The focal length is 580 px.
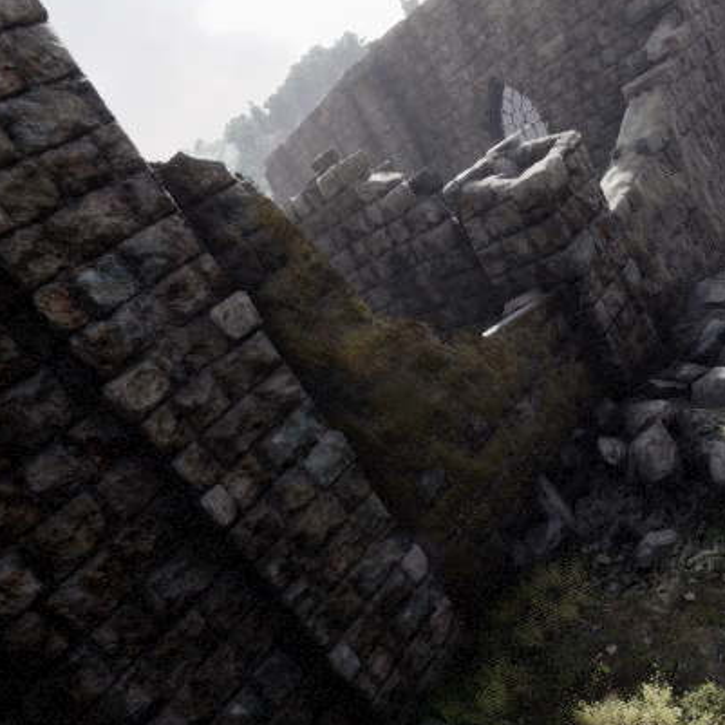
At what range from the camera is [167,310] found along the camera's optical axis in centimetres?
455

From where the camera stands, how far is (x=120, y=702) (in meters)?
4.10

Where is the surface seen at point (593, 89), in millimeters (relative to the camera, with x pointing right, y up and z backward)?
(6095, 7025, -15991)

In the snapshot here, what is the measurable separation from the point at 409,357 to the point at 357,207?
465 centimetres

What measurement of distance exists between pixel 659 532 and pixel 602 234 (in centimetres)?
423

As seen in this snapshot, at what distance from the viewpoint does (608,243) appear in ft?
26.9

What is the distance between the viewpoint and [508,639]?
570 centimetres

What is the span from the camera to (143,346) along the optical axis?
4.40 meters

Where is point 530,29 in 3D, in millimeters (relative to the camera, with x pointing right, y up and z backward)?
(4462, 8591, -16330)

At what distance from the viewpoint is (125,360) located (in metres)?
4.30

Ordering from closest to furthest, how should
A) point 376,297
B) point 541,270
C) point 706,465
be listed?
point 706,465
point 541,270
point 376,297

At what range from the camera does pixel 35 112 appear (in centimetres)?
432

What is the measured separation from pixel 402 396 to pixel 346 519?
5.04ft

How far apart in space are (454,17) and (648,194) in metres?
10.4

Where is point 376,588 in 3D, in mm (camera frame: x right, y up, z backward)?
(140, -2107, -5151)

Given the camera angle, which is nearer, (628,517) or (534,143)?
(628,517)

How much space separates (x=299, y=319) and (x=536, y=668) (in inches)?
159

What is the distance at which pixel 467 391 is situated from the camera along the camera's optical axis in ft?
21.7

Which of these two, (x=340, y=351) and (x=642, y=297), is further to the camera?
(x=642, y=297)

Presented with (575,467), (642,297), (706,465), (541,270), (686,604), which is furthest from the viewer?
(642,297)

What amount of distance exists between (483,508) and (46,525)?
4381 millimetres

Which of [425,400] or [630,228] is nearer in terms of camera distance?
[425,400]

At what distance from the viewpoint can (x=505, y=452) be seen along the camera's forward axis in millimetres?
6809
